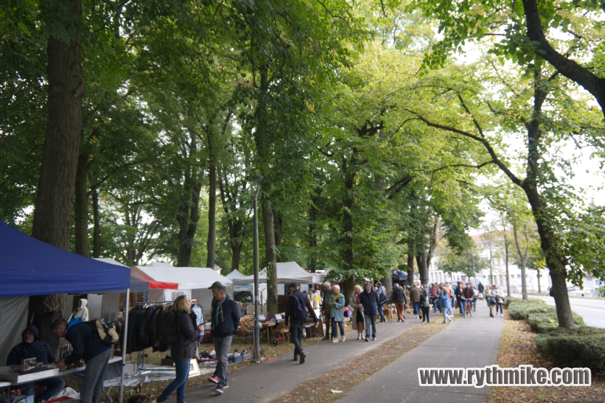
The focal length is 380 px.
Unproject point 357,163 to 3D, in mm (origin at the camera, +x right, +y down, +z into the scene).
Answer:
(2568, -1799, 18031)

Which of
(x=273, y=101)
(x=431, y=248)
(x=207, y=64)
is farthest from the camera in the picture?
(x=431, y=248)

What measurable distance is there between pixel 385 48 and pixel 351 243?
32.0ft

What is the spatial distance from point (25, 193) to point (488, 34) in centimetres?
1591

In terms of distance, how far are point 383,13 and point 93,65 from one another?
8.12m

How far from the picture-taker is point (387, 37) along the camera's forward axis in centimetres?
2289

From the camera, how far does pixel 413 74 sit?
46.4 feet

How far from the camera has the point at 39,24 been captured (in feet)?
31.6

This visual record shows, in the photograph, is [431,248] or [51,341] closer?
[51,341]

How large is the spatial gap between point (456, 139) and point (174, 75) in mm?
10757

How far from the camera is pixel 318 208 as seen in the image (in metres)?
25.0

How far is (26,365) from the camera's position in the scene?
5.45 meters

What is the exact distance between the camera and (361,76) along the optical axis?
1672cm

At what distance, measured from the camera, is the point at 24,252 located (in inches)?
211

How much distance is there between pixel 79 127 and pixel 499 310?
22574 millimetres

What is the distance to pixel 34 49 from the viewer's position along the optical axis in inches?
385

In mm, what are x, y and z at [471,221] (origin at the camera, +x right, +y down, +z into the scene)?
(13140, 1571, 29922)

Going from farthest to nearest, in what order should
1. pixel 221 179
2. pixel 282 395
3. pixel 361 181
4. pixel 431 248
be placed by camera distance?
pixel 431 248 > pixel 221 179 > pixel 361 181 > pixel 282 395

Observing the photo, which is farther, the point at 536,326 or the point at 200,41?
the point at 536,326

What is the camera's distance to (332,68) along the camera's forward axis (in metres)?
10.3

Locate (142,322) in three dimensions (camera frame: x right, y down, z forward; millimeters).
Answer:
(-3158, 2395, 7602)

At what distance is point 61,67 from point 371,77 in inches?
458

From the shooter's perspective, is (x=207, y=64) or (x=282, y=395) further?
(x=207, y=64)
